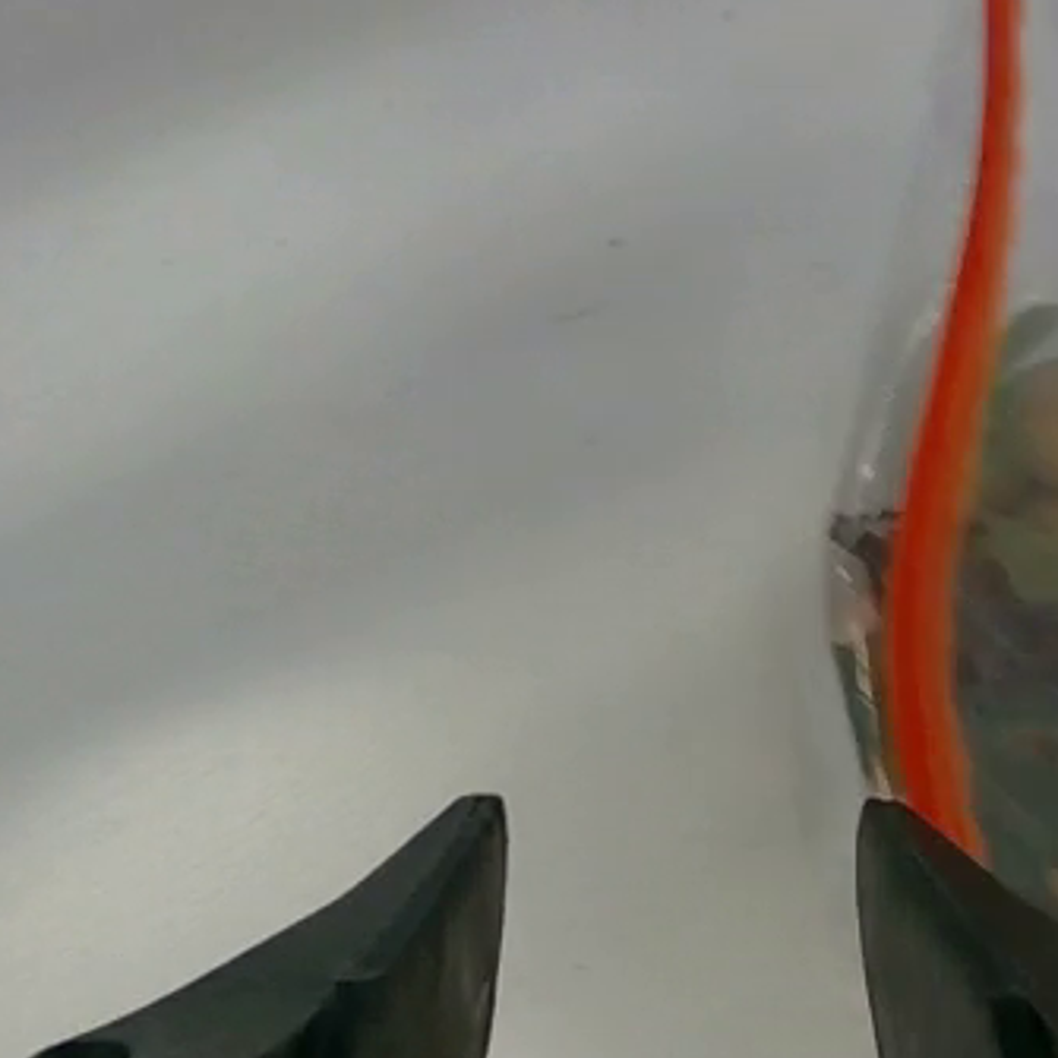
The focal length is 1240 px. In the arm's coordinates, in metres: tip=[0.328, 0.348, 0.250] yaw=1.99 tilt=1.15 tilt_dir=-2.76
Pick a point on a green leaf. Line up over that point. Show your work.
Green leaf: pixel (1046, 819)
Going straight down, the gripper lands at: (625, 948)
Gap right in the picture ≈ 0.131 m
Gap up in the picture ≈ 0.039 m
Picture right, in the arm's axes = (cos(yaw), sin(yaw)) = (cos(1.99), sin(1.99)) = (-0.407, 0.913)
Picture up, in the arm's axes = (-sin(yaw), cos(yaw)) = (-0.913, -0.407)
Move = gap right * picture right + gap up * picture up = 0.131 * (-0.407, 0.913) + 0.039 * (-0.913, -0.407) = (-0.089, 0.104) m
New position = tip + move = (0.328, 0.348) + (-0.089, 0.104) = (0.239, 0.452) m
Distance to move = sqrt((-0.089)^2 + 0.104^2) = 0.137 m
Lined up before the move (within 0.02 m)? 0.137 >= 0.02, so no
